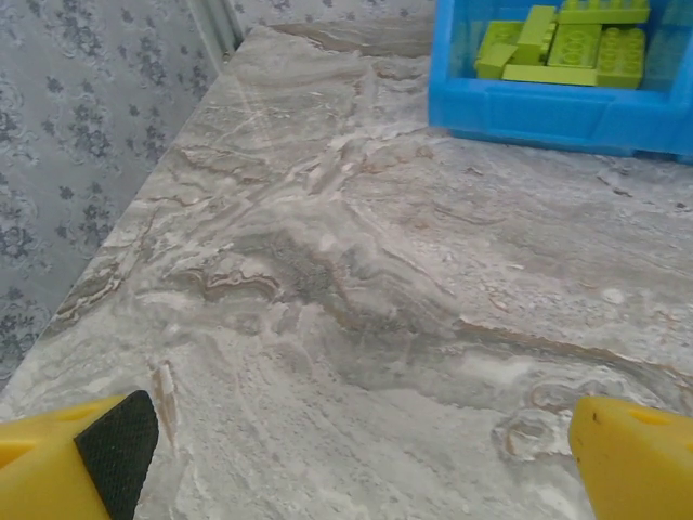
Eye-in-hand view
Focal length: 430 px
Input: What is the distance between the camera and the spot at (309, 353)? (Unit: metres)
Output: Maybe 0.248 m.
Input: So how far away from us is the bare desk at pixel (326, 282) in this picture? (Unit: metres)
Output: Its depth is about 0.276 m.
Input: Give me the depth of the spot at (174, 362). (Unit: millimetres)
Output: The depth is 259 mm.
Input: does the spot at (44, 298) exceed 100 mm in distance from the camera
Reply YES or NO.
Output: YES.
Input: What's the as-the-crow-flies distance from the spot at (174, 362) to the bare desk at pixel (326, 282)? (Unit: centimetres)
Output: Straight line: 10.5 cm.
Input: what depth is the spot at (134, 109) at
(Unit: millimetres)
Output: 428 mm.
